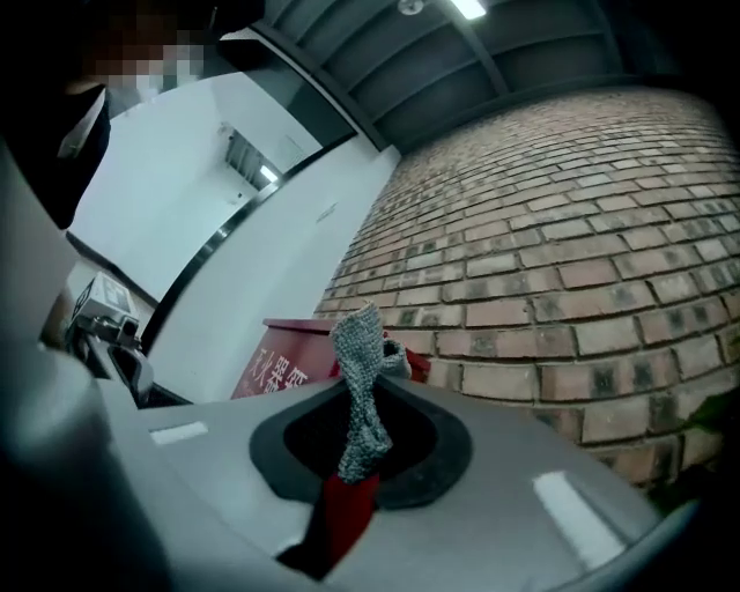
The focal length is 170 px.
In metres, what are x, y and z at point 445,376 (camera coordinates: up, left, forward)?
(-0.147, -0.133, 0.269)

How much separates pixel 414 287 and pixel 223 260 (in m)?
0.79

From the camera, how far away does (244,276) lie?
0.69m

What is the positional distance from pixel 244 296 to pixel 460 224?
875mm

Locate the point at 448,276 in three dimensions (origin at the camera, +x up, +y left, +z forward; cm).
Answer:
(3.4, -18.9, 39.4)

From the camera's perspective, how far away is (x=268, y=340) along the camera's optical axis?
0.34 metres

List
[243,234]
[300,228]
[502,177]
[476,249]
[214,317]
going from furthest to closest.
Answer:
[300,228] → [243,234] → [214,317] → [502,177] → [476,249]

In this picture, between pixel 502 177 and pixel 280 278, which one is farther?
pixel 280 278

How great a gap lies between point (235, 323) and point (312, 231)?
61.2cm

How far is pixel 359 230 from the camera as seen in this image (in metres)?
1.00

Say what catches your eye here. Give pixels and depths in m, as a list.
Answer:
- grey knitted cloth [361,386]: 0.091 m
- box [290,361]: 0.229 m

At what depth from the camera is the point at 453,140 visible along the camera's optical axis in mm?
1023

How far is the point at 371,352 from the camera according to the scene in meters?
0.10

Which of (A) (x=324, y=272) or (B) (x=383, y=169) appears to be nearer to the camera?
(A) (x=324, y=272)

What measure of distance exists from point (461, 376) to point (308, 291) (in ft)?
2.30

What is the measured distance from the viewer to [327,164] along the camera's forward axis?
109.8cm

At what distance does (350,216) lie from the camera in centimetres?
104.2

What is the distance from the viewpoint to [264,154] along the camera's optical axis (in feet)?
6.57
